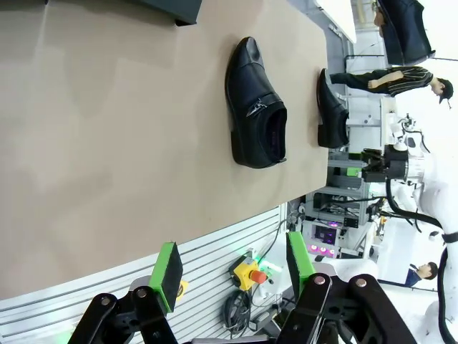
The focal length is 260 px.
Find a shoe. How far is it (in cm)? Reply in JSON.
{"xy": [258, 110], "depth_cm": 46.8}
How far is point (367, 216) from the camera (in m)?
2.240
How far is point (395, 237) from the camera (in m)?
2.417
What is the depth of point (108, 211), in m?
0.348
